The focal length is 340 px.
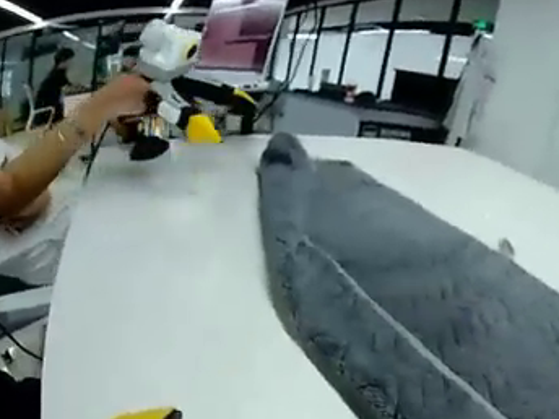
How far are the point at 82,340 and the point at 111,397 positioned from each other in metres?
0.056

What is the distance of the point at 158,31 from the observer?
39.7 centimetres

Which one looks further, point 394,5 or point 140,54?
point 394,5

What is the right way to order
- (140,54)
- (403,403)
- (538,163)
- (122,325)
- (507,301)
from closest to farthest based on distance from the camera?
(403,403)
(122,325)
(507,301)
(140,54)
(538,163)

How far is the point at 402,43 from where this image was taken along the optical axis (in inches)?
158.25

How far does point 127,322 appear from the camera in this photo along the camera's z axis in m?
0.215

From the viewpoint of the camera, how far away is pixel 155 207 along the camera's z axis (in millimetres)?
401

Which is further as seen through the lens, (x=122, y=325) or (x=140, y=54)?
(x=140, y=54)

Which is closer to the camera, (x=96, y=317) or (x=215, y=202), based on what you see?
(x=96, y=317)

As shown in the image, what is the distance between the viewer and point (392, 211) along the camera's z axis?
424mm

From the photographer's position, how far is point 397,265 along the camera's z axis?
0.979 feet

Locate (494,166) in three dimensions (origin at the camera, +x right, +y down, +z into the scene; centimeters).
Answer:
(67.1, -16.0, 93.8)

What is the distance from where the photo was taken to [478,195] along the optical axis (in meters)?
0.572

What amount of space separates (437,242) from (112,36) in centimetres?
366.1

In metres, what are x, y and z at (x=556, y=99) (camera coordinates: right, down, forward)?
(2.016, -0.960, 1.912)

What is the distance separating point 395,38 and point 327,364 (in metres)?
4.871

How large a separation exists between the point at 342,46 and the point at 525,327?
569.7cm

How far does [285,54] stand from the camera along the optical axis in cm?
659.0

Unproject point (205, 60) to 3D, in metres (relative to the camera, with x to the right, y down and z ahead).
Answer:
(-0.217, -0.403, 0.862)

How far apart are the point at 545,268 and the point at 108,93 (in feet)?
2.053

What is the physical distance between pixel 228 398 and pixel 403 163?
67.7 cm

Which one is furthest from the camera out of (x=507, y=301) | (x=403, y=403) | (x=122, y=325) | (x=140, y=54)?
(x=140, y=54)

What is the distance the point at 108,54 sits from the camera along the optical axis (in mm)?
2925
